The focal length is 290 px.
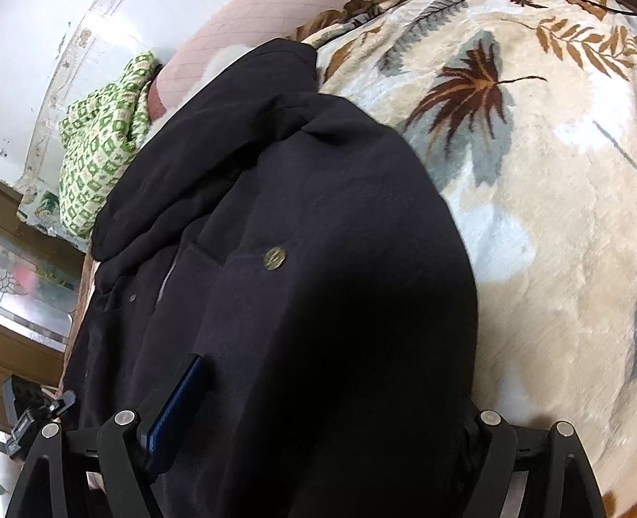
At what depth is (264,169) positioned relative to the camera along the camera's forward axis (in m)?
0.210

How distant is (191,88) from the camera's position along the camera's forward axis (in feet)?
1.679

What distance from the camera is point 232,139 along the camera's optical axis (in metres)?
0.225

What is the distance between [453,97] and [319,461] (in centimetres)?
20.9

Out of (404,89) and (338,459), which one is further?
(404,89)

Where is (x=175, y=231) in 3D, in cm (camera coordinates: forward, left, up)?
(29.3, 15.7, 3.2)

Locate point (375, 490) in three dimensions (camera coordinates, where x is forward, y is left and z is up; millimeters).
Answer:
(58, -16, -61)

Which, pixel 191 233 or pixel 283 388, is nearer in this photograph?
pixel 283 388

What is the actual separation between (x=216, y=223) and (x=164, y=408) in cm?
16.0

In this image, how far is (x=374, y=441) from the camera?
6.8 centimetres

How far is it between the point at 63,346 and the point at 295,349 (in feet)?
4.303

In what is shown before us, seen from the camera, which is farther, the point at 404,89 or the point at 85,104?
the point at 85,104

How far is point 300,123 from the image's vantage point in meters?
0.214

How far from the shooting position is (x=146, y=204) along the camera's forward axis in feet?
0.951

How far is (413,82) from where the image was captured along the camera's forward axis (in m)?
0.204

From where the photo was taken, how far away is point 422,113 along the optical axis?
167 millimetres

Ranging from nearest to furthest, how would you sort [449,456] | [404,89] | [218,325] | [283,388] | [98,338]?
[449,456] < [283,388] < [218,325] < [404,89] < [98,338]

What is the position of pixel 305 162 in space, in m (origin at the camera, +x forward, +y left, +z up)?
(0.168, 0.007, 0.058)

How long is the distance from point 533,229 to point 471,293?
0.048 metres

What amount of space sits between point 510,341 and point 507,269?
30mm

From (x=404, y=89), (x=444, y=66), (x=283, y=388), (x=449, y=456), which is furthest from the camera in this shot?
(x=404, y=89)

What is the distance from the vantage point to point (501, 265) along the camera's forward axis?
10.5 centimetres

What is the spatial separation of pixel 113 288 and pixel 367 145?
1.139ft
